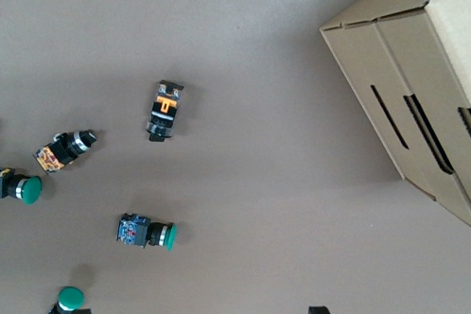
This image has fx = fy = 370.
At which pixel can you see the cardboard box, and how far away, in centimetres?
451,76, 23.6 centimeters
